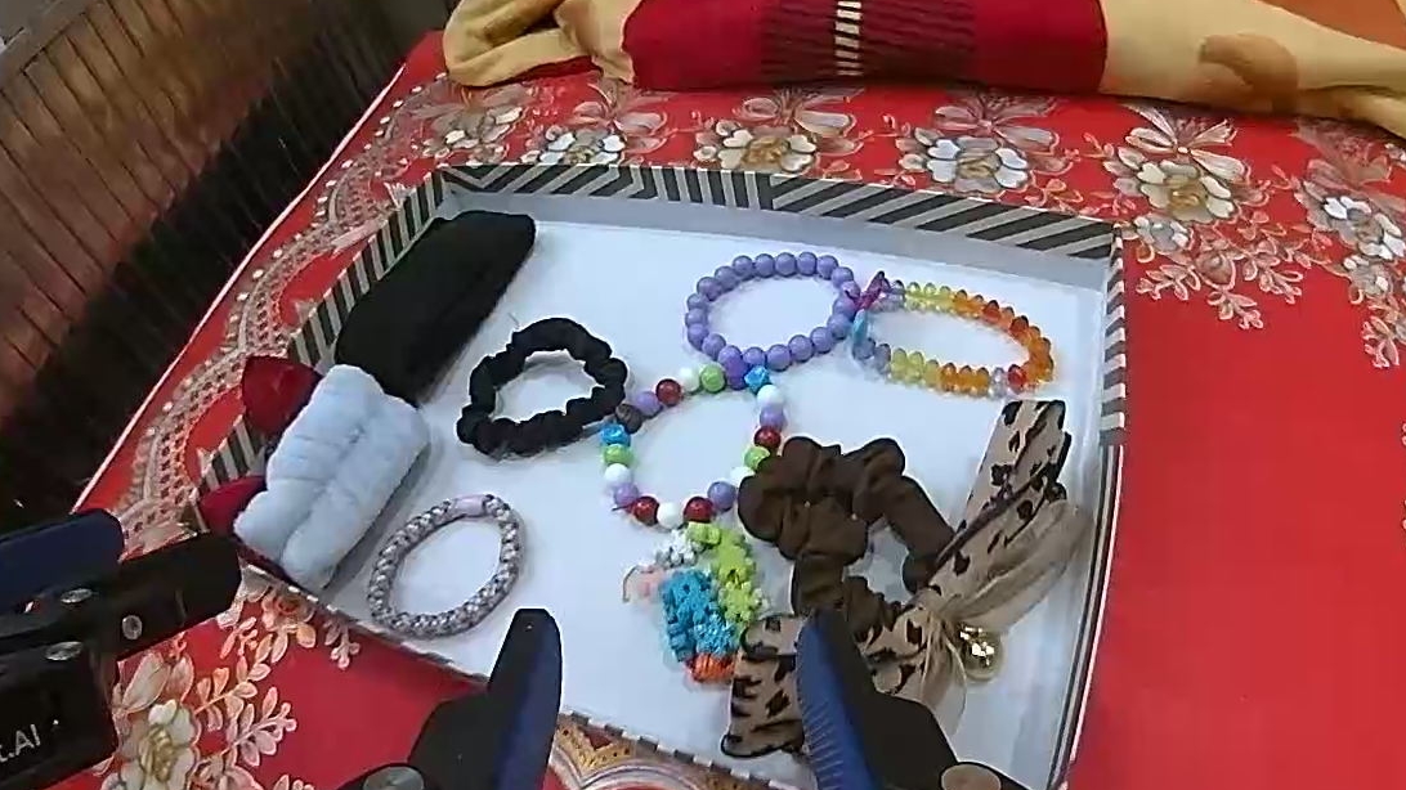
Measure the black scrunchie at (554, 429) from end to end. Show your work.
True span ~ 6.5 cm
Edge pixels: (474, 448), (602, 341)
Apparent span = sqrt((602 - 474)**2 + (448 - 341)**2) = 167 px
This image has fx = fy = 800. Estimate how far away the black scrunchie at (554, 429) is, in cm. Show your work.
Distance from the camera = focal length * true span / apparent span = 800 * 6.5 / 167 = 31.1 cm
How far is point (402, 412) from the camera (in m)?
0.298
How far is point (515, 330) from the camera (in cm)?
32.2
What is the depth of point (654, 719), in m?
0.234
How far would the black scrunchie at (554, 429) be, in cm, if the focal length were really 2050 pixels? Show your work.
Distance from the camera = focal length * true span / apparent span = 2050 * 6.5 / 167 = 79.8 cm
